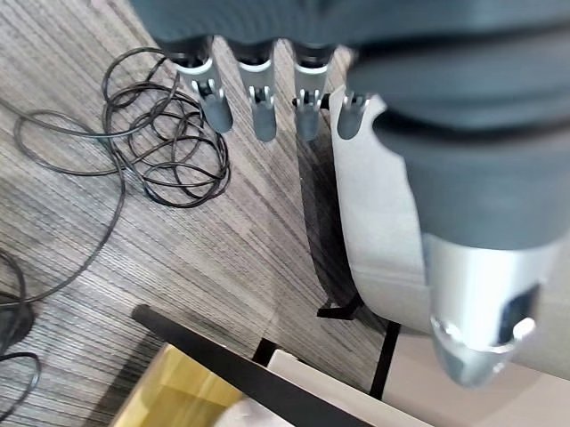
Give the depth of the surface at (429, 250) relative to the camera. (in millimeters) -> ~95 mm
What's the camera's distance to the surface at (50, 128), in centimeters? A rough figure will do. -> ~37 cm
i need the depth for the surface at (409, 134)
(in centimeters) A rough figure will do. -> ~6 cm
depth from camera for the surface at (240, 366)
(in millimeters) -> ~259 mm
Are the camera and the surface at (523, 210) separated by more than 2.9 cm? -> yes
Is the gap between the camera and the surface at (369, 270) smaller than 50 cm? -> no
